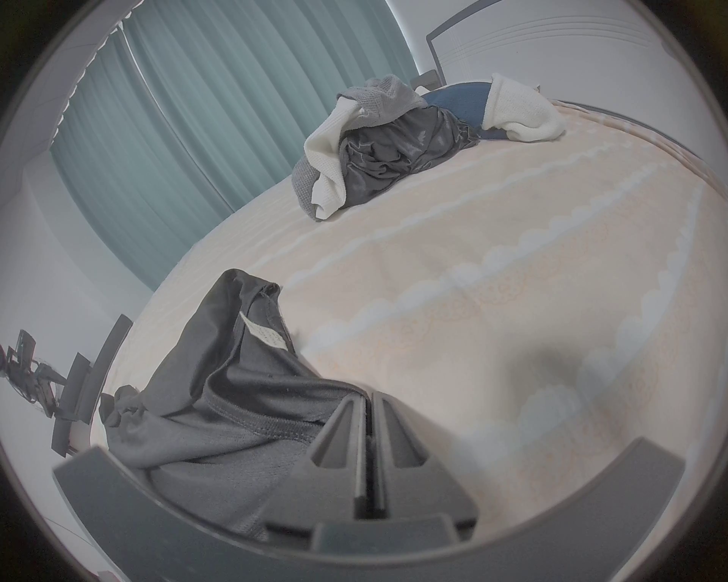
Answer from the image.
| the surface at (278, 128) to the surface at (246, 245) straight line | 129.7 cm. |
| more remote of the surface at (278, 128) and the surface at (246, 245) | The surface at (278, 128). |
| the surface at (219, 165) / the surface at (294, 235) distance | 155.9 cm. |
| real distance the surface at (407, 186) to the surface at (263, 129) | 147.3 cm. |
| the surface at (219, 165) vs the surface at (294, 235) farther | The surface at (219, 165). |
